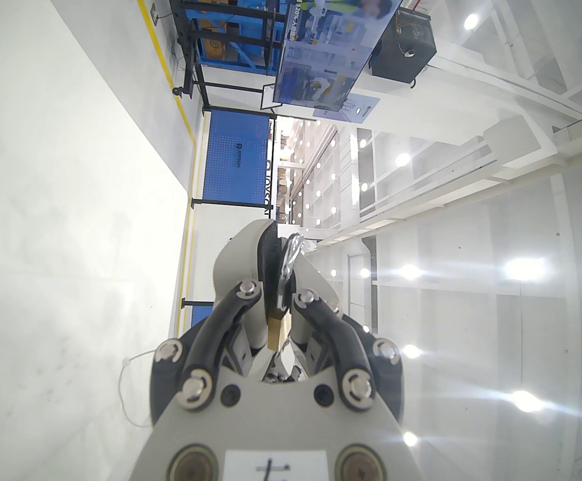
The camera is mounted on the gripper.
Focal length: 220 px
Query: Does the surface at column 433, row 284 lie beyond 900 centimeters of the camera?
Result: no
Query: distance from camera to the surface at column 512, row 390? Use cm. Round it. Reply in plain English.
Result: The depth of the surface at column 512, row 390 is 383 centimeters.
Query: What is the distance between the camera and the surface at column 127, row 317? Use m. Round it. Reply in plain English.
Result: Along the camera's viewing axis, the surface at column 127, row 317 is 0.37 meters out.
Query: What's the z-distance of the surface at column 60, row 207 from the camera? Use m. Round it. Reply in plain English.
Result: The surface at column 60, row 207 is at a depth of 0.21 meters.
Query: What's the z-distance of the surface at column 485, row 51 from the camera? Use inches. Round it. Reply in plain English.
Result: From the lens, the surface at column 485, row 51 is about 130 inches away.
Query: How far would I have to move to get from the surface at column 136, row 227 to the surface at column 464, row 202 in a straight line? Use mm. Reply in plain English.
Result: In the real scene, the surface at column 136, row 227 and the surface at column 464, row 202 are separated by 5956 millimeters, point to point.
